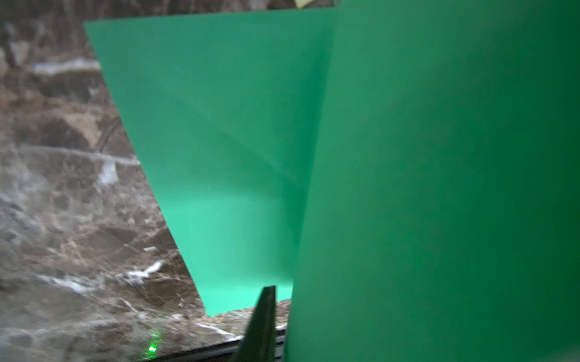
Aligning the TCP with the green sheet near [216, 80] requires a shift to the left.
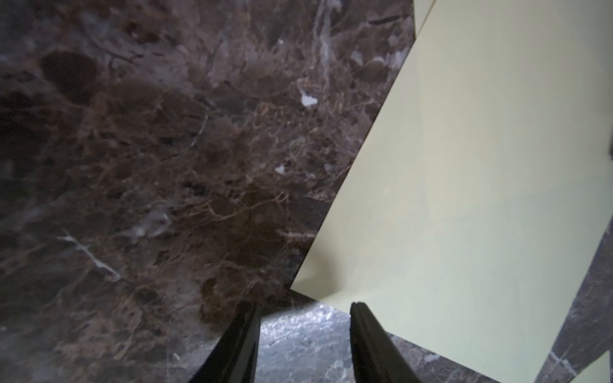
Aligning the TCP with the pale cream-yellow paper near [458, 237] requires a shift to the right.
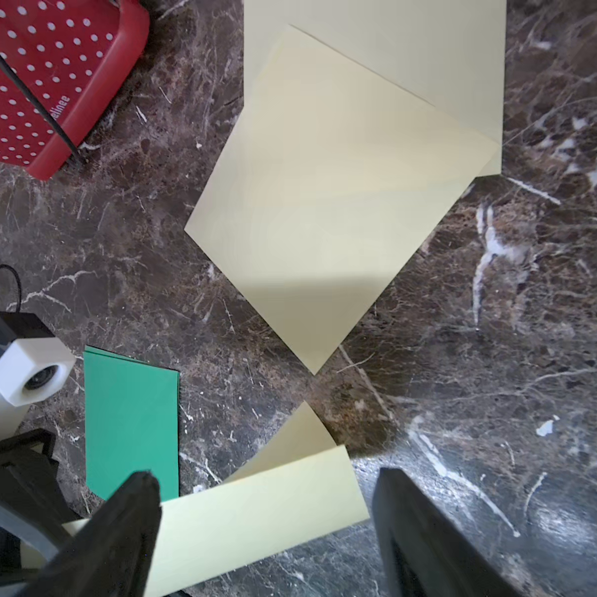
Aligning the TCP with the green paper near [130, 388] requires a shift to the left.
